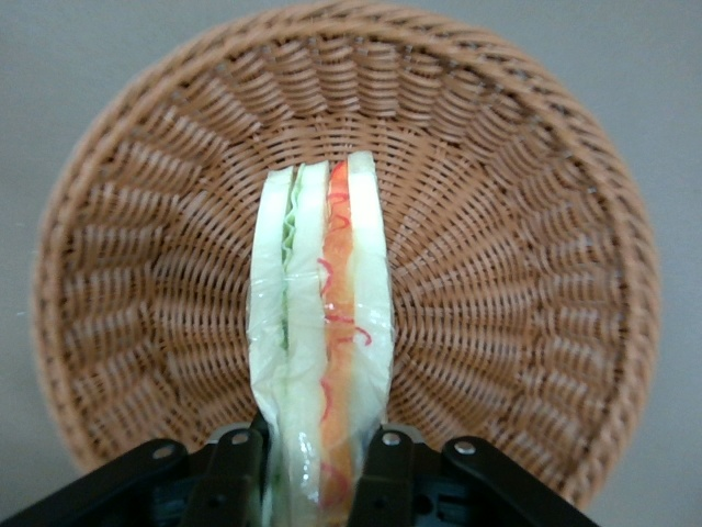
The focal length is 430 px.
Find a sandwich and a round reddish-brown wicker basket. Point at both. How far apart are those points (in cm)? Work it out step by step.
Sandwich: pixel (319, 328), depth ~ 14.1 cm
Round reddish-brown wicker basket: pixel (517, 265), depth ~ 23.5 cm
Gap across the image ~ 10.4 cm
Depth gap = 23.5 - 14.1 = 9.4 cm
Distance = sqrt(gap across the image**2 + depth gap**2) = sqrt(10.4**2 + 9.4**2) = 14.0 cm
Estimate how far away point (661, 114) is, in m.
0.24
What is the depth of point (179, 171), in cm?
21.8
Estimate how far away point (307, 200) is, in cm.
16.8
